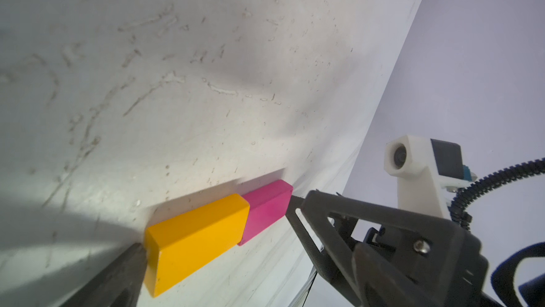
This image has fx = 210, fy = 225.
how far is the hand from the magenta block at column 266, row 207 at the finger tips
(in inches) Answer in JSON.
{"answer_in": 2.4}
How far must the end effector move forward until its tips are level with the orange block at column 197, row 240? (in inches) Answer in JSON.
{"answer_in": 0.4}
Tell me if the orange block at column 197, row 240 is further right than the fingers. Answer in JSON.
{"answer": false}
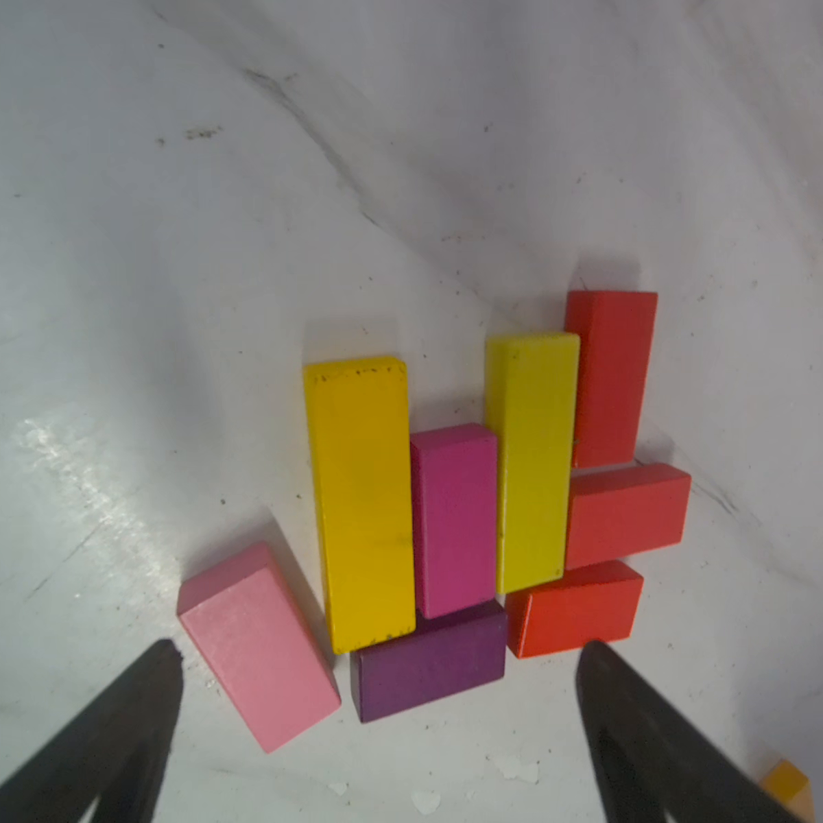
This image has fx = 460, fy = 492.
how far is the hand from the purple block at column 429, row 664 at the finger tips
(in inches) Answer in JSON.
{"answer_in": 3.3}
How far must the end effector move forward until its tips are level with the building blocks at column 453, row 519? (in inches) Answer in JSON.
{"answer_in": 2.4}
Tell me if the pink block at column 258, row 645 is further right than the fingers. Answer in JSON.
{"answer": false}
